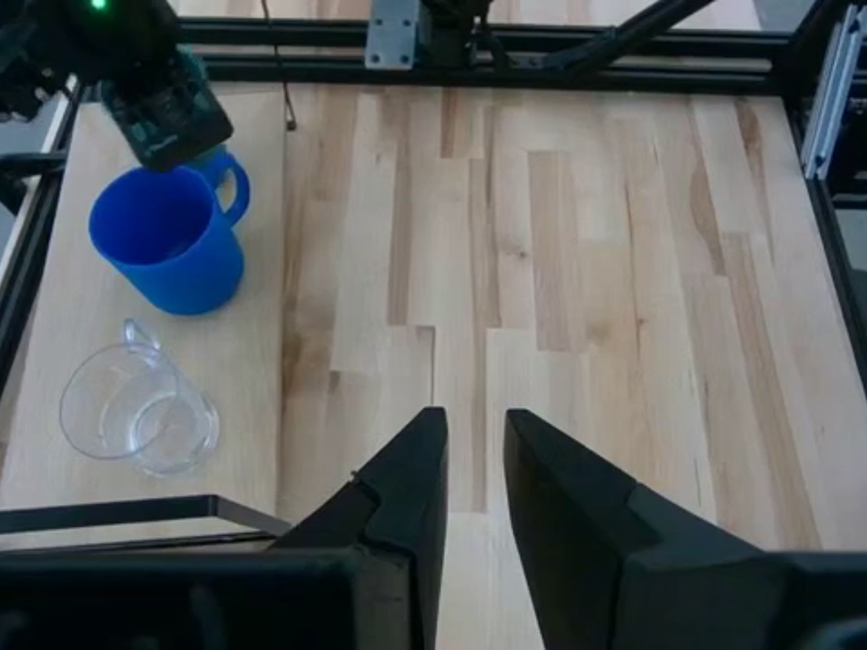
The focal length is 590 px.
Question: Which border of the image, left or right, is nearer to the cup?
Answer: left

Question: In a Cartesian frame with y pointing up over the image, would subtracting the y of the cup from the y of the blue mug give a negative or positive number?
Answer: positive

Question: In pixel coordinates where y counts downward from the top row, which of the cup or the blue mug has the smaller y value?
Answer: the blue mug

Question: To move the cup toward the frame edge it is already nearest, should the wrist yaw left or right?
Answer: right

